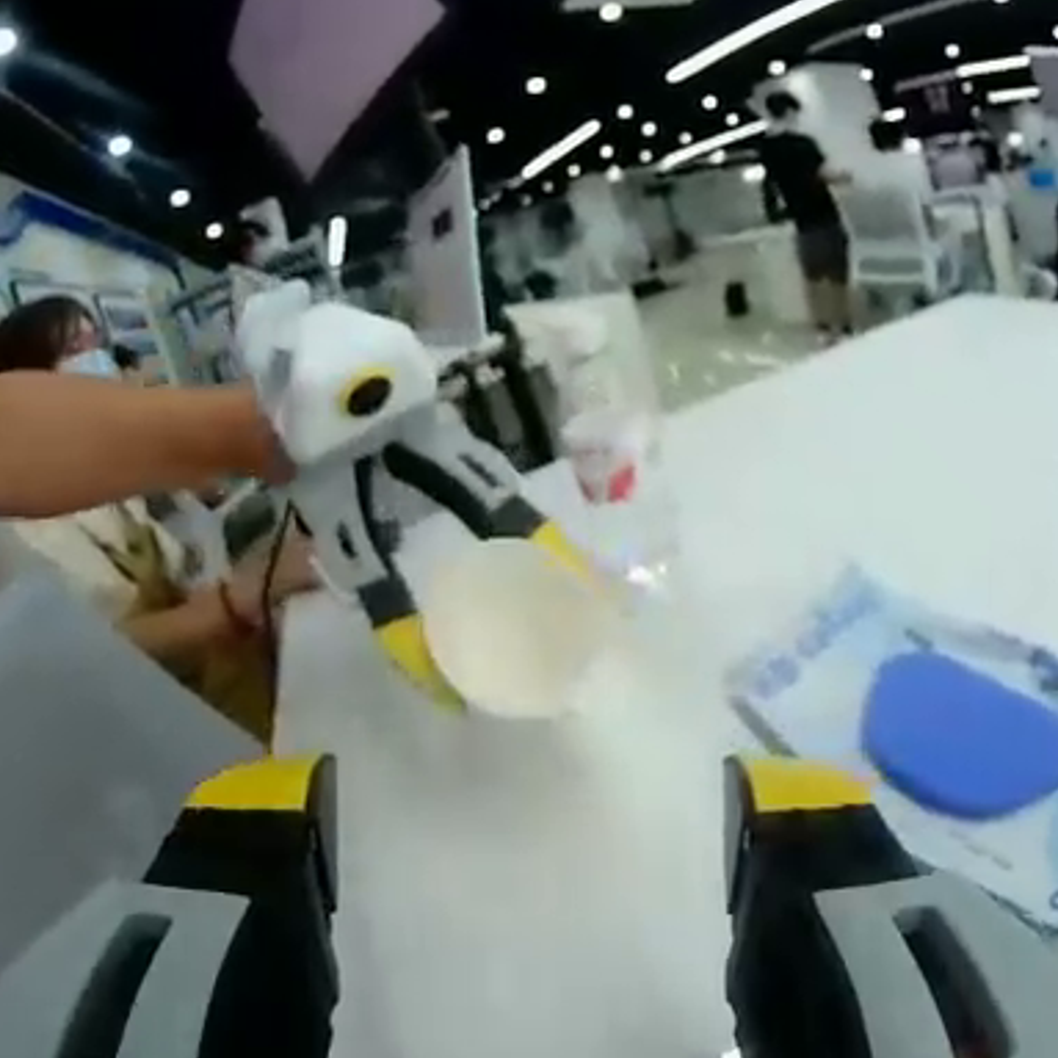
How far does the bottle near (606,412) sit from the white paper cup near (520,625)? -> Approx. 16.9 cm
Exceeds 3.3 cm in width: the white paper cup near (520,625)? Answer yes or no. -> Yes
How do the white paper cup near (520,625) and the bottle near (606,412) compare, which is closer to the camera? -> The white paper cup
